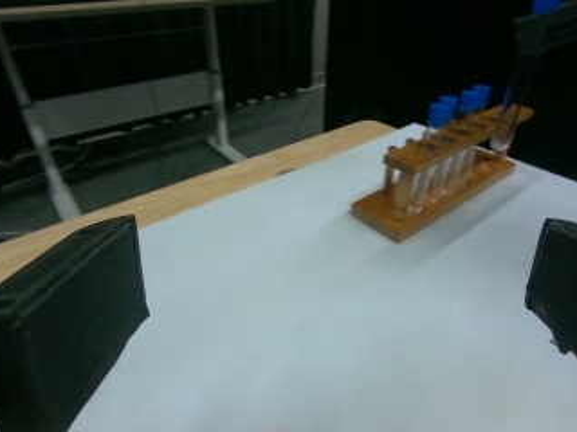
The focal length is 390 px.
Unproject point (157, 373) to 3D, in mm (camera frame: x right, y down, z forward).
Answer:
(-91, 111, 275)

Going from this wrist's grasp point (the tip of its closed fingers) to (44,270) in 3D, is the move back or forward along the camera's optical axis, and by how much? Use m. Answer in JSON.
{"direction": "back", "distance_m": 0.047}

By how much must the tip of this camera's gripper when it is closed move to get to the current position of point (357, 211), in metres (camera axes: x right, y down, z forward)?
(0.063, -0.013, 0.310)

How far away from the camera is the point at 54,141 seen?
6.501ft

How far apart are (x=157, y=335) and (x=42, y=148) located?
4.933ft

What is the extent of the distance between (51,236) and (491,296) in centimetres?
45.2

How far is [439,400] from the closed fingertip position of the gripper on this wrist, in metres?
0.203

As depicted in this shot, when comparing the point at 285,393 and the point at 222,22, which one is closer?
the point at 285,393

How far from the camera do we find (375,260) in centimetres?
37.1

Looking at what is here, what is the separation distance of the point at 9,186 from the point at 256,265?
1821 millimetres

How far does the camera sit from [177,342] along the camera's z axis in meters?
0.296

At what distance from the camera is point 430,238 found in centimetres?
39.8

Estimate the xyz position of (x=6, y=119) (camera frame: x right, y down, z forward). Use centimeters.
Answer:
(-127.2, -43.6, 178.4)

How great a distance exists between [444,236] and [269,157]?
294 mm

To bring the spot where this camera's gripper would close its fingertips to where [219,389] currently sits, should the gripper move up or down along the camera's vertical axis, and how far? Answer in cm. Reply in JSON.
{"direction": "down", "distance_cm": 11.0}

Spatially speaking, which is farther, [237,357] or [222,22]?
[222,22]

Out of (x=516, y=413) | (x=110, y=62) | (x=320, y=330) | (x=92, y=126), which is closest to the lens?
(x=516, y=413)

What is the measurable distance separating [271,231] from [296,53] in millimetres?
2443

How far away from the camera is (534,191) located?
0.472 m

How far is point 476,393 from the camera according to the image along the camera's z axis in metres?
0.259

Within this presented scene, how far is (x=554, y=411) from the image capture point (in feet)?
0.814

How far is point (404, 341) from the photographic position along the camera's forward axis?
0.969ft

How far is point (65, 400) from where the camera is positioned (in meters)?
0.065

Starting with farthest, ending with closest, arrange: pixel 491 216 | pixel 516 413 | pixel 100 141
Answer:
1. pixel 100 141
2. pixel 491 216
3. pixel 516 413

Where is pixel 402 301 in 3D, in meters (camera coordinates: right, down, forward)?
(0.097, 0.072, 0.328)

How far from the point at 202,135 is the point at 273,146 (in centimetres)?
40.8

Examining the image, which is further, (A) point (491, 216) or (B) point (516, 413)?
(A) point (491, 216)
